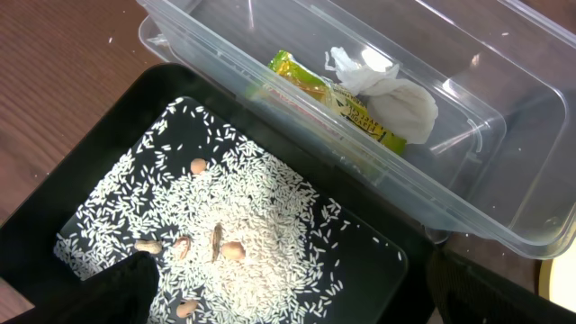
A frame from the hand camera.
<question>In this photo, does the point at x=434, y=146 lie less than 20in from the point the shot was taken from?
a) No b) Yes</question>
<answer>b) Yes</answer>
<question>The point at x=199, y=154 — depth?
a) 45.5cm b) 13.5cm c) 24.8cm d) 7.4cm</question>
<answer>c) 24.8cm</answer>
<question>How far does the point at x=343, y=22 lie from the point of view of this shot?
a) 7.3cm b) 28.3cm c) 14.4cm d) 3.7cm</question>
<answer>b) 28.3cm</answer>
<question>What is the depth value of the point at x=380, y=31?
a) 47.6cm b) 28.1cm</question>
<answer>b) 28.1cm</answer>
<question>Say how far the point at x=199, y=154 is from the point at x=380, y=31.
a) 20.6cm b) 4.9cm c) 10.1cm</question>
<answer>a) 20.6cm</answer>
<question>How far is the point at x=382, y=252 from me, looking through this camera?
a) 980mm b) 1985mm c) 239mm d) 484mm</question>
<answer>c) 239mm</answer>
